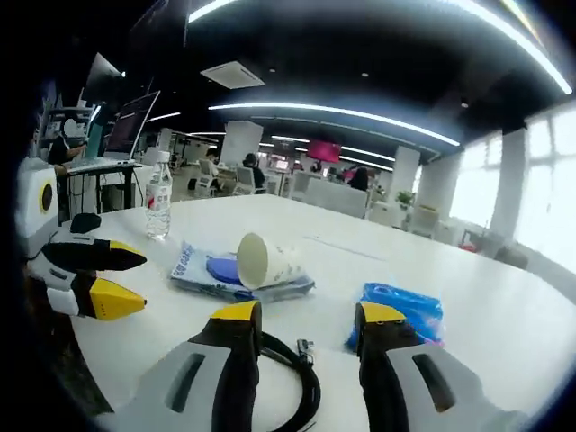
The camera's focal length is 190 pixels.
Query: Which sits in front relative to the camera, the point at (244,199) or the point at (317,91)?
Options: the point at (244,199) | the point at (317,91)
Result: the point at (244,199)
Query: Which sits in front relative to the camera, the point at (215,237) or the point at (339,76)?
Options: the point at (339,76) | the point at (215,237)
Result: the point at (215,237)
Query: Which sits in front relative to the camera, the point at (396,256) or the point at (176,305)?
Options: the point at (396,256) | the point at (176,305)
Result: the point at (176,305)
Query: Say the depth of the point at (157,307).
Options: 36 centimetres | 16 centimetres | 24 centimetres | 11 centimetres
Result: 16 centimetres
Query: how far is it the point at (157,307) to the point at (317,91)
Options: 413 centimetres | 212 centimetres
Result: 413 centimetres
